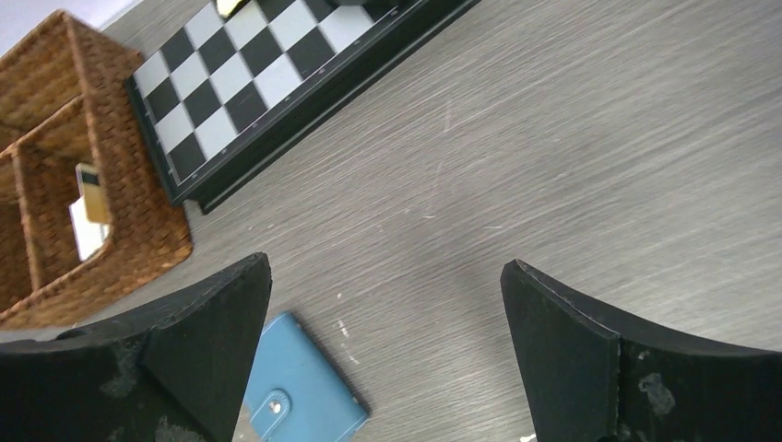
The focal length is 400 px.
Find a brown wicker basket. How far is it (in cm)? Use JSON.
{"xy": [53, 80], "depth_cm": 42.8}
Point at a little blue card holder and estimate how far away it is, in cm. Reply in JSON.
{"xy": [300, 401], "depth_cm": 29.8}
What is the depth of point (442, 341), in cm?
28.7
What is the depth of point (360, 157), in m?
0.33
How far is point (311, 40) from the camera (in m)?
0.32
